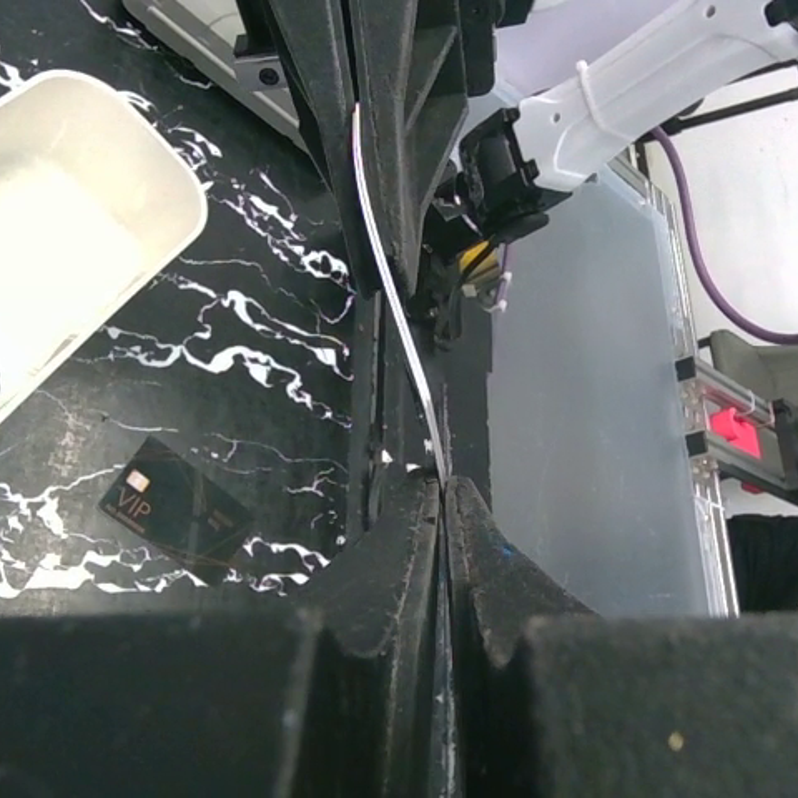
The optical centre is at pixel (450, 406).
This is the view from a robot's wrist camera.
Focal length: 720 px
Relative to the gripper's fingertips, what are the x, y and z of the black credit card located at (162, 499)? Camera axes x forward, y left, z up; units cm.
[26.3, 16.4, -3.6]
